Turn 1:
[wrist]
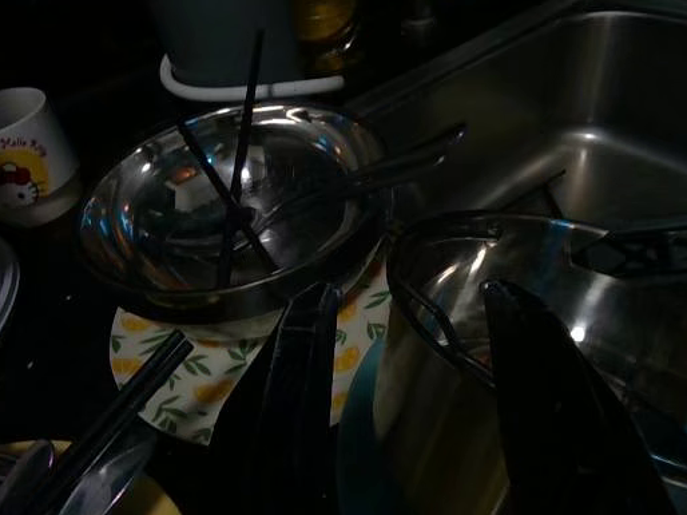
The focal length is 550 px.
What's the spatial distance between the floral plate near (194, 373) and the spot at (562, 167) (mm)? 575
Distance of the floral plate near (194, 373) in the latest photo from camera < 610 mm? yep
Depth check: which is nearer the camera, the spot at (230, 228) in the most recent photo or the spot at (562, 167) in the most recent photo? spot at (230, 228) in the most recent photo
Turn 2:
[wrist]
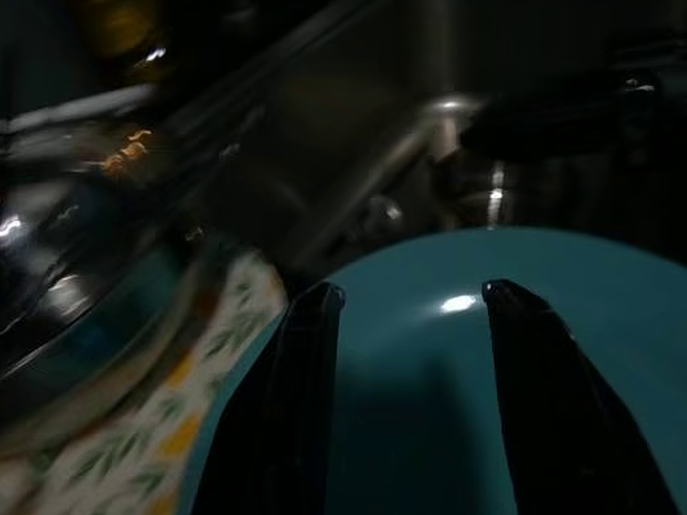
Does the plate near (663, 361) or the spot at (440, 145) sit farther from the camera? spot at (440, 145)
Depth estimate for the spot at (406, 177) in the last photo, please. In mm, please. 637
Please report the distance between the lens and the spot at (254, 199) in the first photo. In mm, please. 318
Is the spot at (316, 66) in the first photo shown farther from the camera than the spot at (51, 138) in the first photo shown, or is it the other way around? spot at (316, 66) in the first photo shown
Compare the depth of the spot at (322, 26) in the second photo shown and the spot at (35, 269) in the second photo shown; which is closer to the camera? spot at (35, 269) in the second photo shown
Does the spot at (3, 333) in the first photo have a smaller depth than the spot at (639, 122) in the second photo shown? nope
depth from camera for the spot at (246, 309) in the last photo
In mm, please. 252
